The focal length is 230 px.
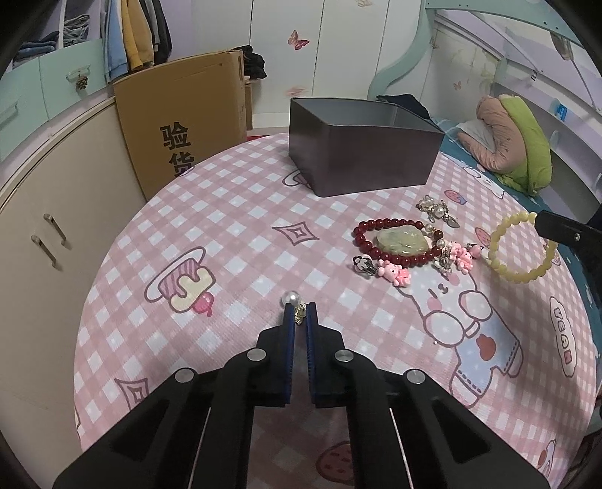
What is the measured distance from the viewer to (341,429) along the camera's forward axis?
0.300 ft

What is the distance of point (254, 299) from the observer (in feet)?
0.451

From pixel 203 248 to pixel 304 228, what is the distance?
3.06 inches

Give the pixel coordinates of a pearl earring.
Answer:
(292,300)

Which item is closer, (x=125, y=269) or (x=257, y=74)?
(x=125, y=269)

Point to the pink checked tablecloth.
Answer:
[233,240]

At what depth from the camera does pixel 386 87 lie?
1204mm

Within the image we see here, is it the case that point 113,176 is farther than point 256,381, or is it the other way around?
point 113,176

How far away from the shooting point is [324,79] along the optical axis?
3.847 ft

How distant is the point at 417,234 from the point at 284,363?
0.482 ft

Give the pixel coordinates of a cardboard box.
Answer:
(181, 124)

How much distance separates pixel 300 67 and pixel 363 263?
1472 millimetres

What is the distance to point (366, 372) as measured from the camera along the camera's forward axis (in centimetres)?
6.9

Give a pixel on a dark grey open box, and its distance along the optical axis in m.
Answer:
[358, 150], 0.176 m

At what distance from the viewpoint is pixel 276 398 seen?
0.213ft

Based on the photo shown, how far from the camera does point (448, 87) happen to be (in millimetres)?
1181

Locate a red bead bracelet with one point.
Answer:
[376, 253]

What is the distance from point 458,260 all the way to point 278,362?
0.168 m

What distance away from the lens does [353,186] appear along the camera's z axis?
0.207 metres

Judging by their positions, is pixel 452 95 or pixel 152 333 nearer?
pixel 152 333

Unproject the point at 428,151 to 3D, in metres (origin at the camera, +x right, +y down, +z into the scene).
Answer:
(0.132, -0.105, 0.201)

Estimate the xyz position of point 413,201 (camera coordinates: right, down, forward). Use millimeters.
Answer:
(113, -51, 214)
